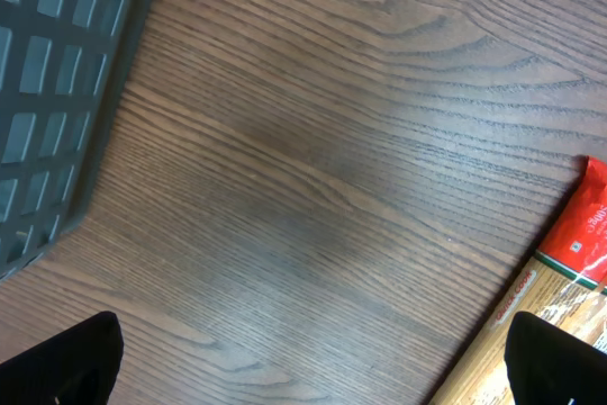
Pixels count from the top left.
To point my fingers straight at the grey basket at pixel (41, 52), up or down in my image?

up

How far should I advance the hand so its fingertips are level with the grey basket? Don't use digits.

four inches

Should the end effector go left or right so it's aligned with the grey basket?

left

